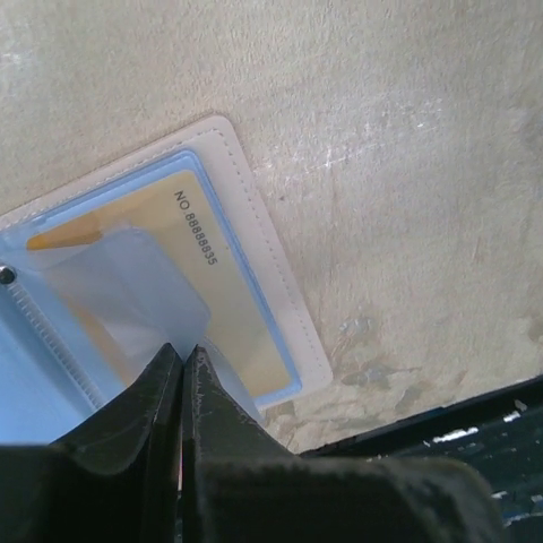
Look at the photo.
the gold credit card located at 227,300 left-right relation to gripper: right
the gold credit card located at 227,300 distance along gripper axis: 22 millimetres
